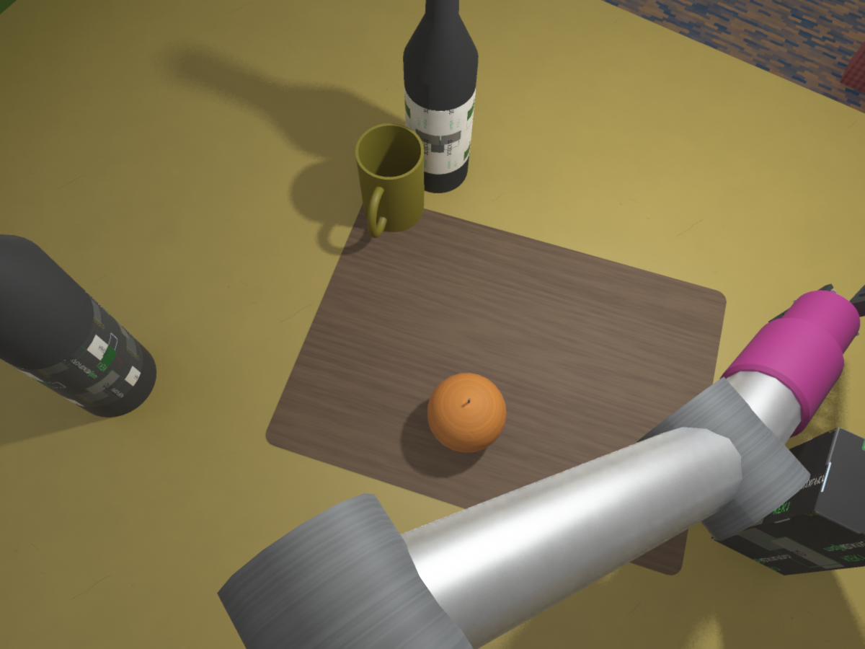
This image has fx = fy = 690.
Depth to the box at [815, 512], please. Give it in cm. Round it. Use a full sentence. Measured from the camera, the box at [815, 512] is 51 cm away.
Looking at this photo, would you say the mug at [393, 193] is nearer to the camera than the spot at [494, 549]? no
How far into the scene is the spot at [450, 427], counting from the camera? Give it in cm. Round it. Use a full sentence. The z-distance from the camera to the spot at [450, 427] is 67 cm.
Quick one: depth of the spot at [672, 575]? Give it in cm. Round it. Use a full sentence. The camera sees the spot at [672, 575] at a depth of 68 cm.
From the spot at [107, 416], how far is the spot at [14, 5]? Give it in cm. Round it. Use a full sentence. The spot at [107, 416] and the spot at [14, 5] sit about 64 cm from each other.
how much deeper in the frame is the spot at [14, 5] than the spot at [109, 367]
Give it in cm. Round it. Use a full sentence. Subtracting the depth of the spot at [109, 367] from that of the spot at [14, 5] gives 31 cm.
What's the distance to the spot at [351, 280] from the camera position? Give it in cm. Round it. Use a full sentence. The distance between the lens and the spot at [351, 280] is 80 cm.
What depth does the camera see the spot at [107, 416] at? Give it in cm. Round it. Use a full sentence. Seen from the camera, the spot at [107, 416] lies at a depth of 73 cm.
